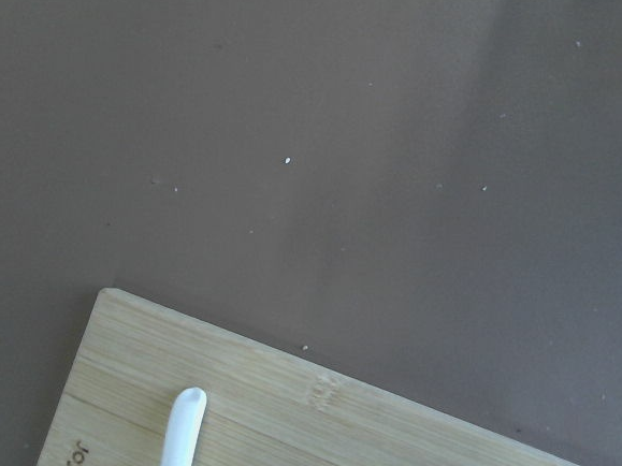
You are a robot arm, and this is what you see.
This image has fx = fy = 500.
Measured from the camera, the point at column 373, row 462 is 25.3 cm away.
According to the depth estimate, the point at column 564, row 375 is 25.6 cm from the camera.
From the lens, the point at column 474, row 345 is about 26.6 cm away.
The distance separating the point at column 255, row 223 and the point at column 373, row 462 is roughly 14.7 cm.
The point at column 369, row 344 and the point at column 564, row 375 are 10.3 cm apart.
